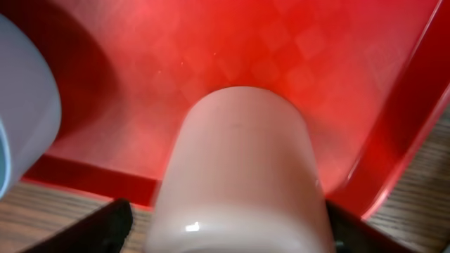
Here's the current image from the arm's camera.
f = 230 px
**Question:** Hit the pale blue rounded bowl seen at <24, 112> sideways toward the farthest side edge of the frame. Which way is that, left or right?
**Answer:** Right.

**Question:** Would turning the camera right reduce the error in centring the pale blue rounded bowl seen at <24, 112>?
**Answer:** No.

